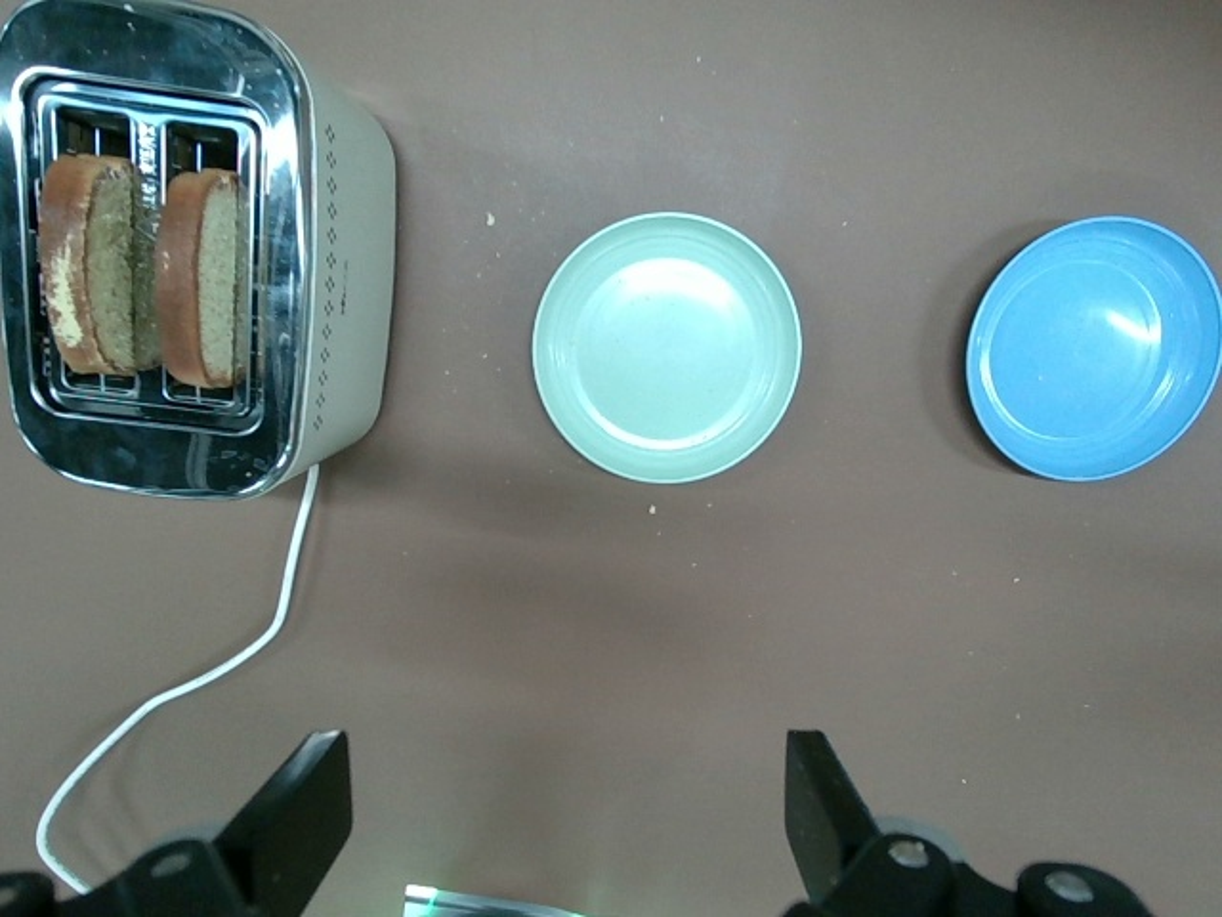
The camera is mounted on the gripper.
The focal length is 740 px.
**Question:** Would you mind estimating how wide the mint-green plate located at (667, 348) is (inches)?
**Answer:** 8 inches

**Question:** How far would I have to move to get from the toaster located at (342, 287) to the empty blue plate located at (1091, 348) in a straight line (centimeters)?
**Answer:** 55 centimeters

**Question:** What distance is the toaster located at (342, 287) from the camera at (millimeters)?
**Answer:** 433 millimeters

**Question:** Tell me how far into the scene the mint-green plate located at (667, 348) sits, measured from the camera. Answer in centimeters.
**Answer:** 56 centimeters

